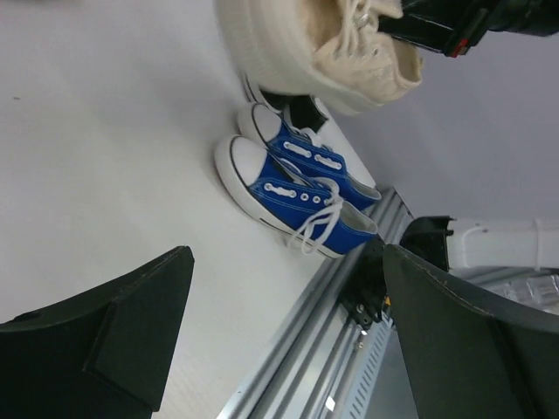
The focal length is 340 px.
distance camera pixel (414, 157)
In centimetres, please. 76.5
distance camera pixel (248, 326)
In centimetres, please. 37.0
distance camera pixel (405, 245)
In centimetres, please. 49.9
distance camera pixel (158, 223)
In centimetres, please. 34.4
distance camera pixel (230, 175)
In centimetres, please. 41.1
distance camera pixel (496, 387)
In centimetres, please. 6.8
